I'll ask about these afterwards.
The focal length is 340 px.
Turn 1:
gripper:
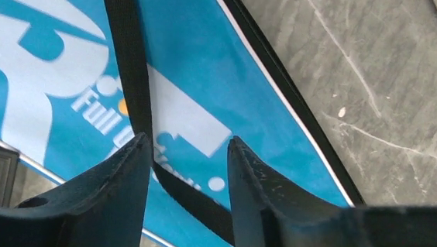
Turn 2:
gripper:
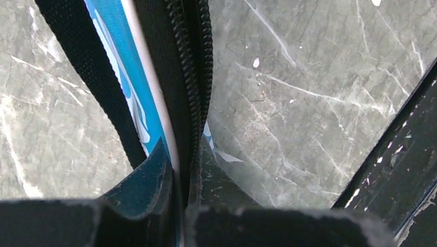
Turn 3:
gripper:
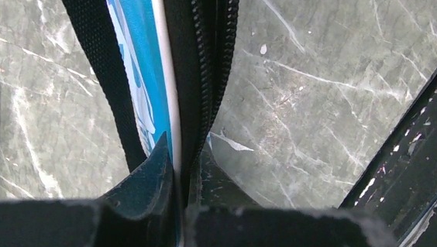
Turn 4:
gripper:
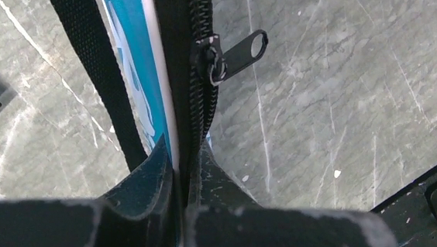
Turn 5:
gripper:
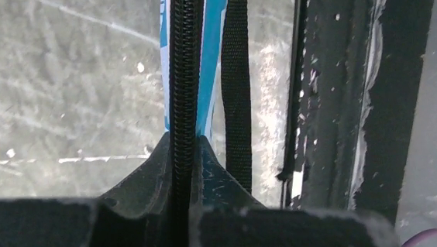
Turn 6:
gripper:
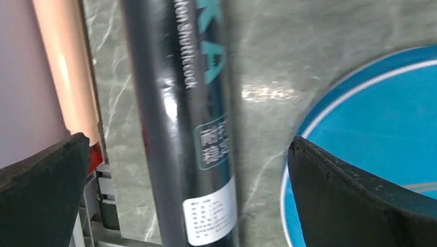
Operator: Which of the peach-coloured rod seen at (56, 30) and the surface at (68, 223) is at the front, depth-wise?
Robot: Pretty sure it's the surface at (68, 223).
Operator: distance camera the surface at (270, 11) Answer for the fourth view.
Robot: Its depth is about 11.9 inches.
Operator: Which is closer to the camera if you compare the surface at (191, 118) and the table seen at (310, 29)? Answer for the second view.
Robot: The surface at (191, 118).
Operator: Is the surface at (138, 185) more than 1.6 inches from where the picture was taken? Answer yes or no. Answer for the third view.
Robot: Yes
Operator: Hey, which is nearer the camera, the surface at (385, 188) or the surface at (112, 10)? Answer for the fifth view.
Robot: Closer: the surface at (112, 10)
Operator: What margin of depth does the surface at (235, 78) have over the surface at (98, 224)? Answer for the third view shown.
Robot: My estimate is 9.6 inches.
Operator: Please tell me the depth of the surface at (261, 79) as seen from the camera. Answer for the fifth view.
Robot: The depth is 12.0 inches.
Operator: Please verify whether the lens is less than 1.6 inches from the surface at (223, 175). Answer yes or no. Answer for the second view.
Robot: No
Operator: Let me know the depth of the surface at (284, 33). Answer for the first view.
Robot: The depth is 9.2 inches.
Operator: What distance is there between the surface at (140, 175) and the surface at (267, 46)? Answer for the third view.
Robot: approx 7.8 inches
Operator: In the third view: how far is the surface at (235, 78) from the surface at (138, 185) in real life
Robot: About 7.9 inches.
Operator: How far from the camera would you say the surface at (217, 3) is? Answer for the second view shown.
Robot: I'd estimate 10.1 inches.
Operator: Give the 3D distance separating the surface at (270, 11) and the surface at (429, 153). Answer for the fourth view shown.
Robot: They're about 10.4 inches apart.
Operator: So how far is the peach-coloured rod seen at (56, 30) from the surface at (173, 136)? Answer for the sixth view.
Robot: Somewhere around 5.5 inches.
